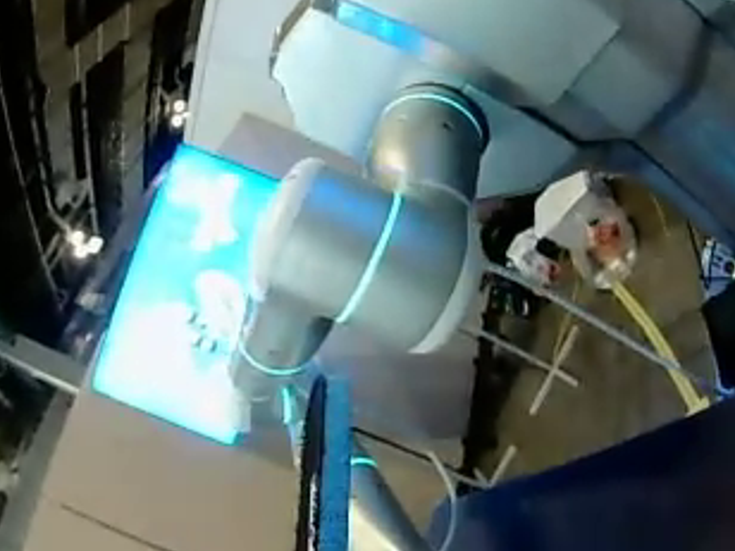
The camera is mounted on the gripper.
Estimate the camera's range to the surface at 77,48. Use centimetres.
=> 540.7
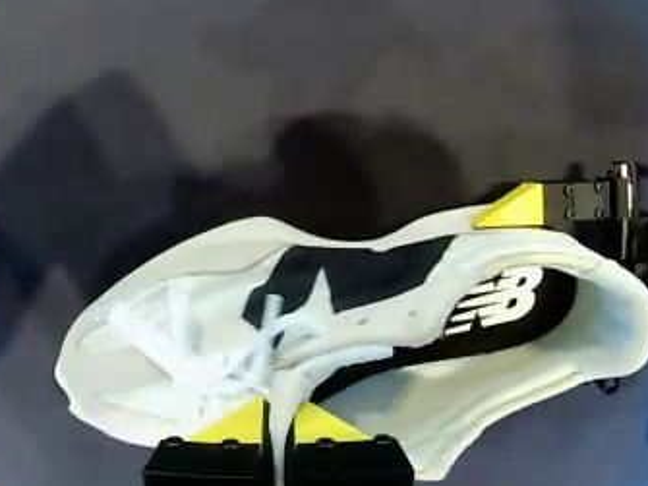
Estimate the camera's range to the surface at 482,306. Use centimetres.
=> 20.1
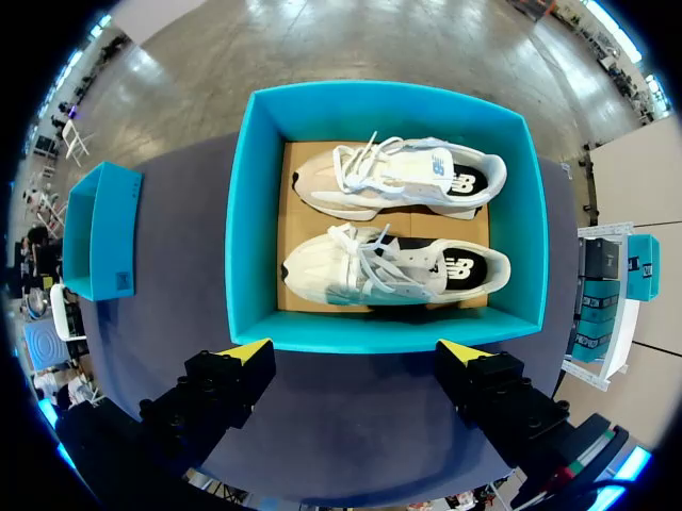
Estimate the camera's range to the surface at 258,139. Use centimetres.
=> 23.3
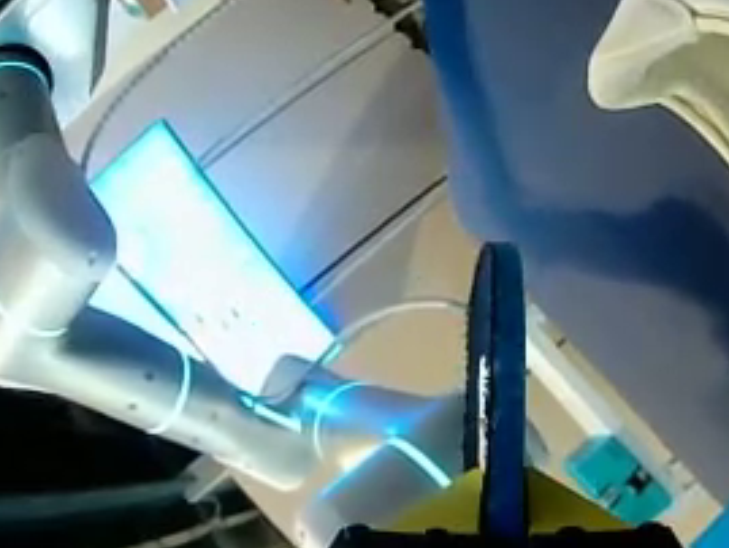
Estimate the camera's range to the surface at 180,126. Use centimetres.
=> 252.0
